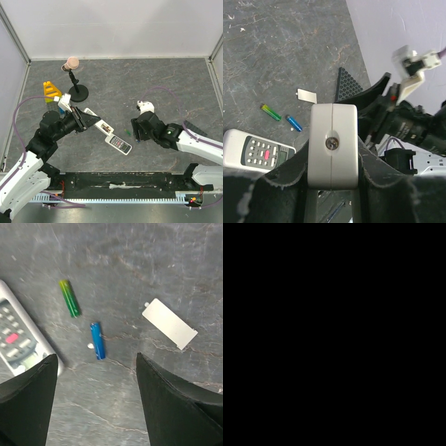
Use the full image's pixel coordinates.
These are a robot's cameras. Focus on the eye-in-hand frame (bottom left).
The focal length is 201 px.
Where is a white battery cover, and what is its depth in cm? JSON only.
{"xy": [169, 322], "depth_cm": 22.2}
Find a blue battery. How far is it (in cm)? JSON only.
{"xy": [97, 340], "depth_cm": 22.8}
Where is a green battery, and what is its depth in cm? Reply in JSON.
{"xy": [70, 298], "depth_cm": 22.4}
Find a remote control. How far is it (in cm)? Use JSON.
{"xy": [10, 332], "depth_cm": 22.6}
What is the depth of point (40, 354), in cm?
22.7
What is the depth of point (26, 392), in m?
0.08
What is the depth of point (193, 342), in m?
0.23
